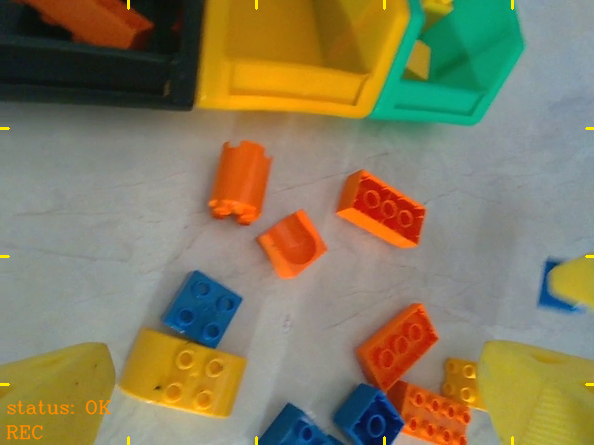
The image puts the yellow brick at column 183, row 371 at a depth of 184 mm.
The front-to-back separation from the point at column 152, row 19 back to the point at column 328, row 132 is 54 mm.
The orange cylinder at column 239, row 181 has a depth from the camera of 205 mm.
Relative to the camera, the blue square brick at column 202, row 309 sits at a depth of 195 mm.
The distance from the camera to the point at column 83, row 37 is 184 mm.
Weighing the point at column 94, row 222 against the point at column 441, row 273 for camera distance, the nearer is the point at column 94, row 222.
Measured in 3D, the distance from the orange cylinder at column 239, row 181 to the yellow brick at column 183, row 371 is 104 mm.
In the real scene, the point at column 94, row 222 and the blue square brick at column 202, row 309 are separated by 75 mm, point to point.
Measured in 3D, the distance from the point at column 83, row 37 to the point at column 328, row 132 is 164 mm.
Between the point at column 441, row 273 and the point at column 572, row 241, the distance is 213 mm.
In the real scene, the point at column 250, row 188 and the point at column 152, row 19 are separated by 124 mm, point to point.
